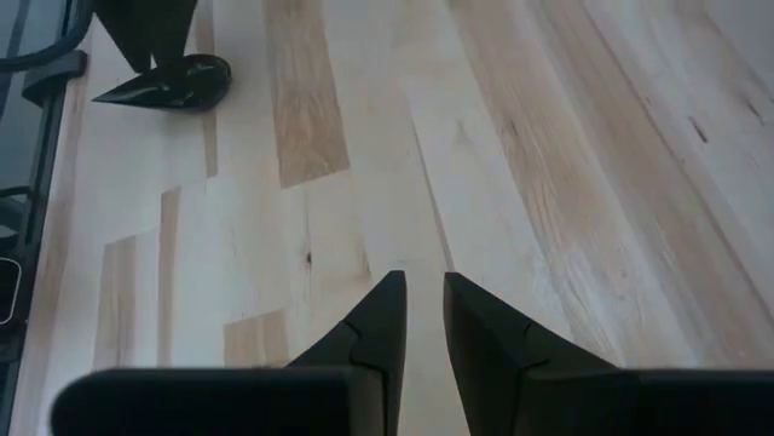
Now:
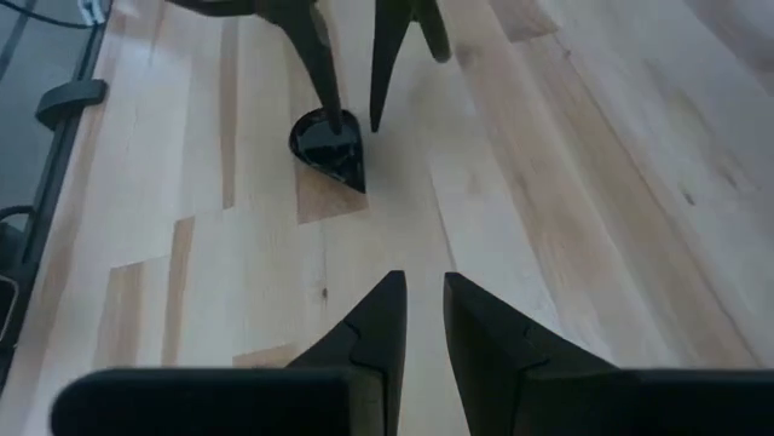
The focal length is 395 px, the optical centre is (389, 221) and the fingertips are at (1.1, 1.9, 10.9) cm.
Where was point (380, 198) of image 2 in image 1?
[362, 158]
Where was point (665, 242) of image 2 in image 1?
[671, 185]
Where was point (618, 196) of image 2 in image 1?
[619, 136]
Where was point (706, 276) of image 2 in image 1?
[716, 220]
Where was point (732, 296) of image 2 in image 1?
[742, 239]
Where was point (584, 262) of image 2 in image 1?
[579, 211]
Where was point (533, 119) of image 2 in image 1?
[527, 54]
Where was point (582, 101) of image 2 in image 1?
[580, 23]
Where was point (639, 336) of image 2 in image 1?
[635, 287]
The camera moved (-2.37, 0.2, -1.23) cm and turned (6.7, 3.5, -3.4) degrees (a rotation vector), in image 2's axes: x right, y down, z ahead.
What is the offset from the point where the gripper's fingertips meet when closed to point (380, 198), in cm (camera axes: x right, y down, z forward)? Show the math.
Same point in image 1: (362, 158)
Lens distortion: small
With the camera's turn undone = (362, 158) rotated by (-6.7, -3.5, 3.4) degrees = (340, 202)
Parallax in x = 340 - 380 = -40 px
Pixels from centre = 340 - 389 = -49 px
Depth = (focal length * move right - pixels from centre * move ahead) / parallax = (395 * (-2.37) - (-49) * (-1.23)) / (-40) = (-936.15 - 60.27) / (-40) = -996.42 / (-40) = 24.9 cm
Right of the camera = (x - centre x) * depth / focal length = (380 - 389) * 24.9 / 395 = -0.6 cm
Down from the camera = (y - centre y) * depth / focal length = (198 - 221) * 24.9 / 395 = -1.4 cm
Offset = (right, down, depth) - fingertips = (-0.6, -1.4, 24.9) - (1.1, 1.9, 10.9) = (-1.7, -3.3, 14.0) cm
Between the fingers? no
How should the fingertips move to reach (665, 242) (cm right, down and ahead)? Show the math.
Same point in image 1: (671, 185)
Lens distortion: small
With the camera's turn undone = (671, 185) rotated by (-6.7, -3.5, 3.4) degrees = (636, 247)
Parallax in x = 636 - 665 = -29 px
Pixels from centre = 636 - 389 = 247 px
Depth = (focal length * move right - pixels from centre * move ahead) / parallax = (395 * (-2.37) - 247 * (-1.23)) / (-29) = (-936.15 - (-303.81)) / (-29) = -632.34 / (-29) = 21.8 cm
Right of the camera ≈ 15.5 cm
Down from the camera ≈ 1.2 cm
Offset = (right, down, depth) - fingertips = (15.5, 1.2, 21.8) - (1.1, 1.9, 10.9) = (14.4, -0.7, 10.9) cm
Between the fingers? no
